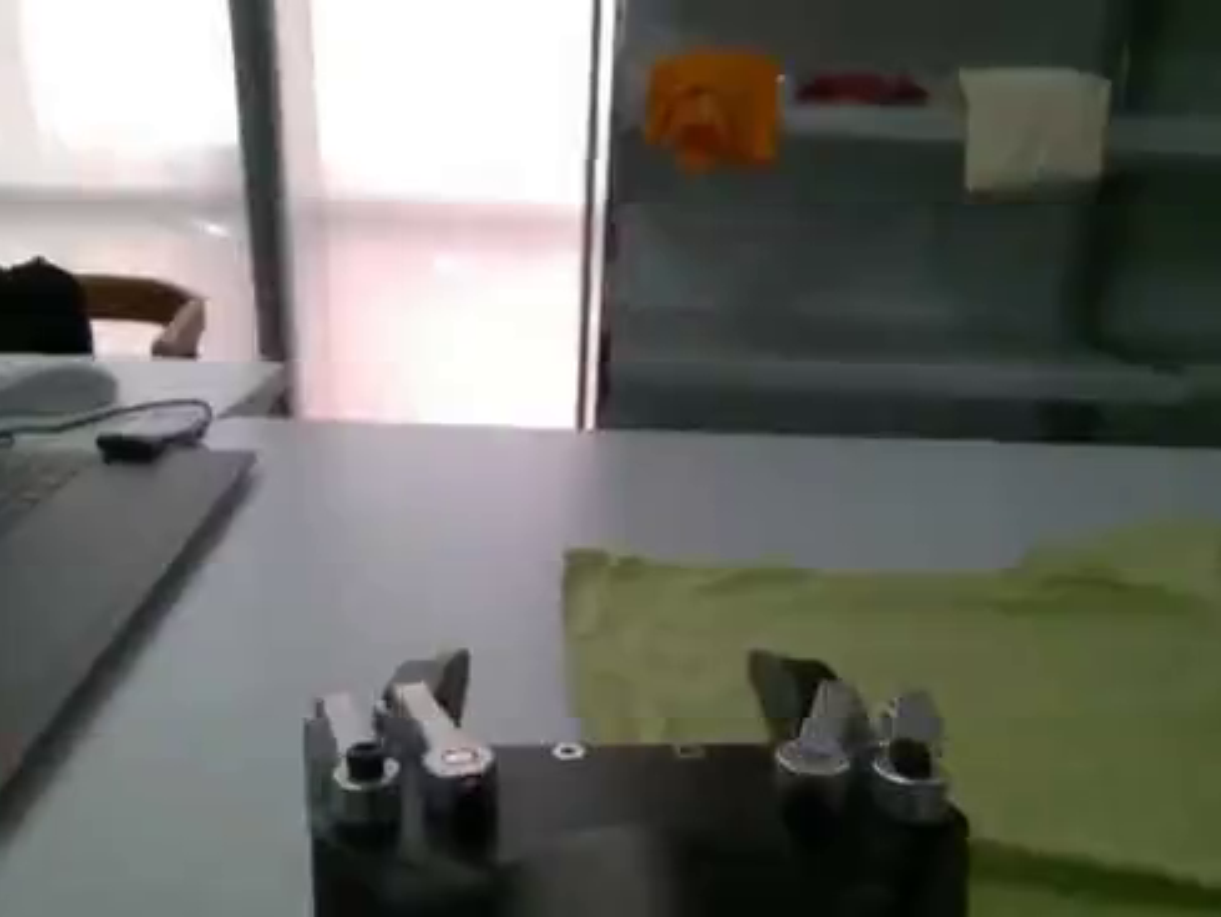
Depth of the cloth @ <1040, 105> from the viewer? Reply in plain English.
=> 111.8 cm from the camera.
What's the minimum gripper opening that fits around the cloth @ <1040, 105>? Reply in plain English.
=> About 19.3 cm.
